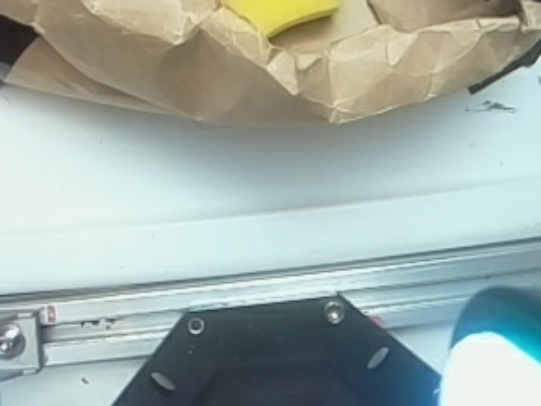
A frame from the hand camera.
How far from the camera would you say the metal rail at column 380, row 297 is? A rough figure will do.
295 mm
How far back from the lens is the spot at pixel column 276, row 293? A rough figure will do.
292 mm
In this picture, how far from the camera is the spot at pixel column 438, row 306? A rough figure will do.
298 mm
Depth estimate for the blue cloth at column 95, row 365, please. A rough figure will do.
not visible
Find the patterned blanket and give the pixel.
patterned blanket not found
